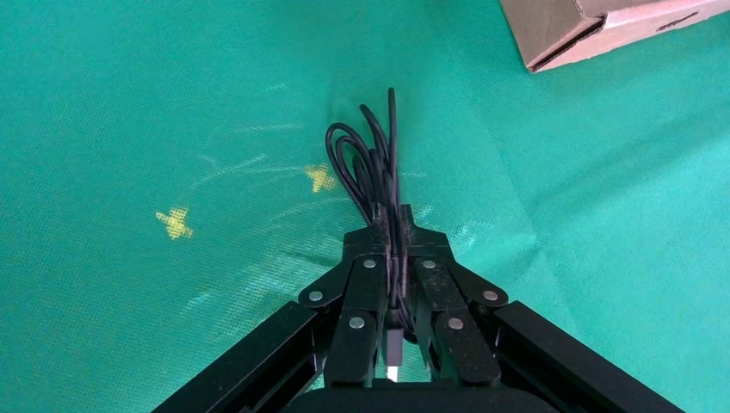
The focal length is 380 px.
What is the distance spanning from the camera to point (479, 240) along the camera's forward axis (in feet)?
0.621

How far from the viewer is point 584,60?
0.710 feet

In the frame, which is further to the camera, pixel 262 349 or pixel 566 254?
pixel 566 254

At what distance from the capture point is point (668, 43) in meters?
0.230

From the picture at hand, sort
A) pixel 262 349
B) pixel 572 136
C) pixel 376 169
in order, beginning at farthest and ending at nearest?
pixel 572 136, pixel 376 169, pixel 262 349

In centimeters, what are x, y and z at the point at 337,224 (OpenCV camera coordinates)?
(-1.5, 0.7, 18.7)

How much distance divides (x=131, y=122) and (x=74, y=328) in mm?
96

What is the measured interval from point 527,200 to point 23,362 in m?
0.248

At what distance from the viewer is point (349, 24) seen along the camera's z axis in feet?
0.617

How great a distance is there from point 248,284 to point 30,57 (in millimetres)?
140

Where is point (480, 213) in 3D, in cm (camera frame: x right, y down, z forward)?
(5.8, 0.2, 19.1)

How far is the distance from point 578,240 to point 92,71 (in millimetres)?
256

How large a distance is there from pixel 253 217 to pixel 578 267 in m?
0.174

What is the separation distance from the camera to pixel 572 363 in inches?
3.15

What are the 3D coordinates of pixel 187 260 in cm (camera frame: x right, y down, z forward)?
(-8.6, 2.4, 17.8)

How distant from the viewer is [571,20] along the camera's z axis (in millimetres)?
167

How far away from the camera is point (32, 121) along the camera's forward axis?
0.165 metres

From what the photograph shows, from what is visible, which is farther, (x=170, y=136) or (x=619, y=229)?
(x=619, y=229)

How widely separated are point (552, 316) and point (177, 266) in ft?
0.625

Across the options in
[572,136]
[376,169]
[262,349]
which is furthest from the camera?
[572,136]

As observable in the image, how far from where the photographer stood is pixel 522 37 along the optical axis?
0.653 ft

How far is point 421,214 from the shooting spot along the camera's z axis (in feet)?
0.606

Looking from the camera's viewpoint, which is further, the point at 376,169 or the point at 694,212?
the point at 694,212
